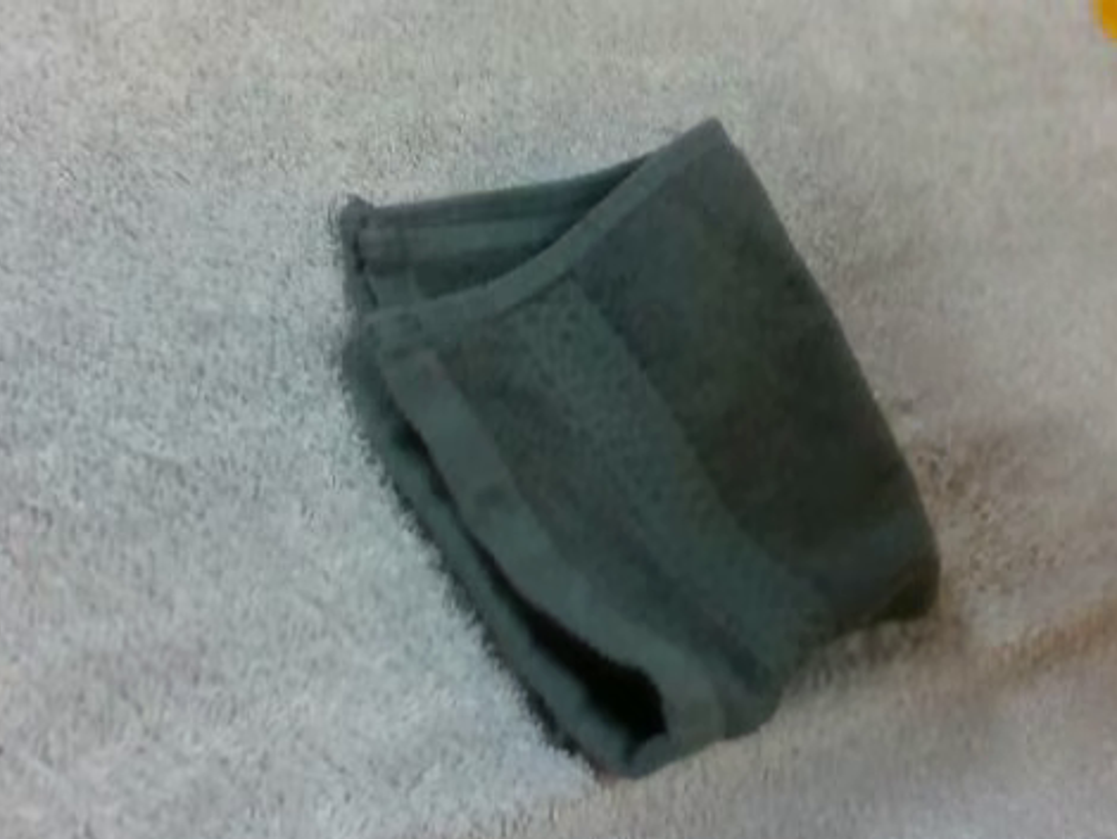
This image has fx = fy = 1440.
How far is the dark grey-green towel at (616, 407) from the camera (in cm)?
37.7
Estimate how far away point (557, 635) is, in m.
0.355
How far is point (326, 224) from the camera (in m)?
0.356
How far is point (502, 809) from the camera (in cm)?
34.6
